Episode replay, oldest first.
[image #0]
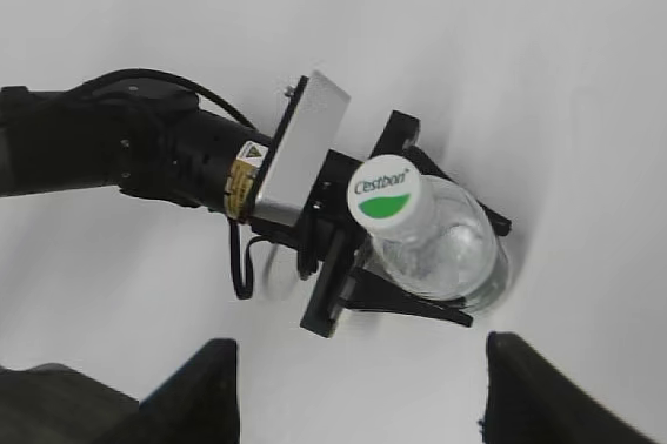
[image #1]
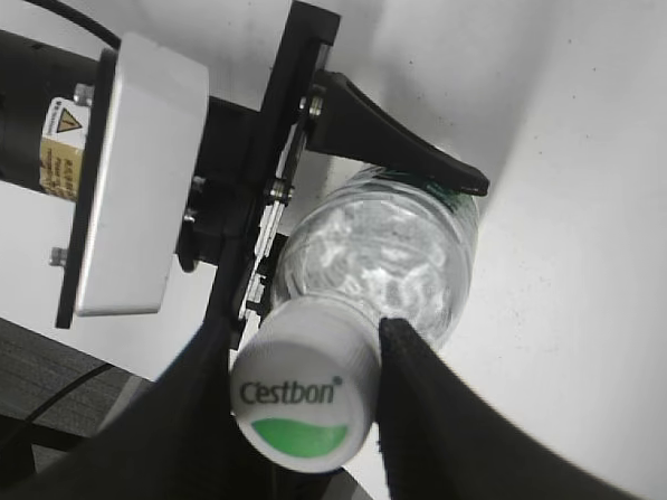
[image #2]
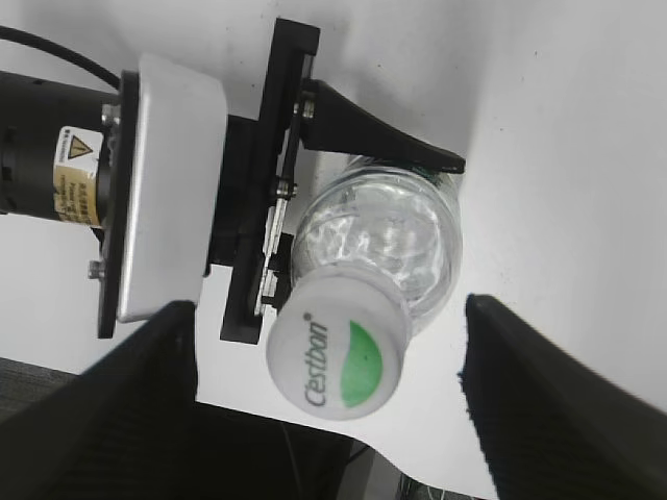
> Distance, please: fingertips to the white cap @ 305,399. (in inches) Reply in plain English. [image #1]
The white cap @ 305,399 is 0.6 inches away.
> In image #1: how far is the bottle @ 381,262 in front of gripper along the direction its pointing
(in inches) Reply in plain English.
Approximately 1.6 inches.
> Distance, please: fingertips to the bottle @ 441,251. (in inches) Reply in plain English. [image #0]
The fingertips are 5.9 inches from the bottle @ 441,251.
